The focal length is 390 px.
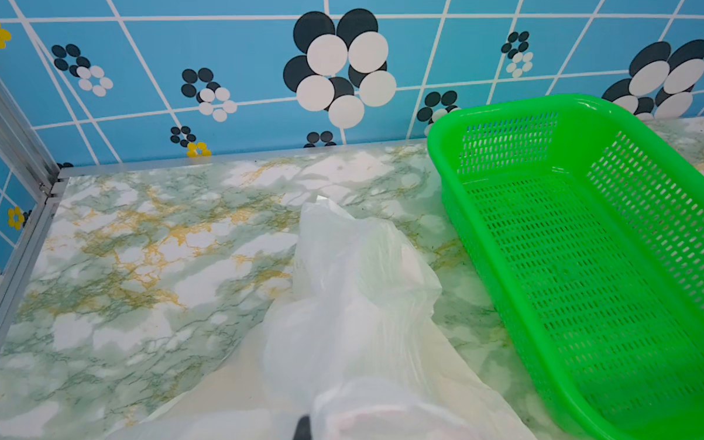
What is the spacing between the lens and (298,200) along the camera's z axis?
0.537m

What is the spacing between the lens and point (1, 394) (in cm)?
36.6

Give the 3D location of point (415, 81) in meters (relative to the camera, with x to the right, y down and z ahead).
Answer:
(0.091, -0.190, 0.582)

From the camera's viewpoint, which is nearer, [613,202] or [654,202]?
[654,202]

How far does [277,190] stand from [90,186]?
27.4cm

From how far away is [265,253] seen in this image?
1.582ft

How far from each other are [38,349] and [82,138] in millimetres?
296

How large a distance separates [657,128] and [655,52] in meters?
0.109

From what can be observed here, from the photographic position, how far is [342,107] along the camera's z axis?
0.591m

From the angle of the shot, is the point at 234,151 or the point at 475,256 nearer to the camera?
the point at 475,256

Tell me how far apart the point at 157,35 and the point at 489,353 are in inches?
20.44

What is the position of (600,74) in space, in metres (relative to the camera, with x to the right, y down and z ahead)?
(0.371, -0.207, 0.627)

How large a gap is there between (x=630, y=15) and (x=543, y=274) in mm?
363

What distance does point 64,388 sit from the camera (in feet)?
1.227

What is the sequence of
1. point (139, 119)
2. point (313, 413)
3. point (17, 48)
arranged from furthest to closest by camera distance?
point (139, 119) > point (17, 48) > point (313, 413)

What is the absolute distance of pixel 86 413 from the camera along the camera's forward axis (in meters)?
0.362

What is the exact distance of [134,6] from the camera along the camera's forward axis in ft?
1.438

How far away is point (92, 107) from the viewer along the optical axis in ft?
1.698

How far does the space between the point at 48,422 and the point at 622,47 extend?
2.731 feet

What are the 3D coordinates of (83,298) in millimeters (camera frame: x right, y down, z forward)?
(-314, 85, 432)

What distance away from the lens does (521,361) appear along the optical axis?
16.64 inches

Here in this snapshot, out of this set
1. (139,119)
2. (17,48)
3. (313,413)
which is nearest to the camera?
(313,413)

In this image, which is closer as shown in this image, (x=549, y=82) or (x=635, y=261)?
(x=635, y=261)
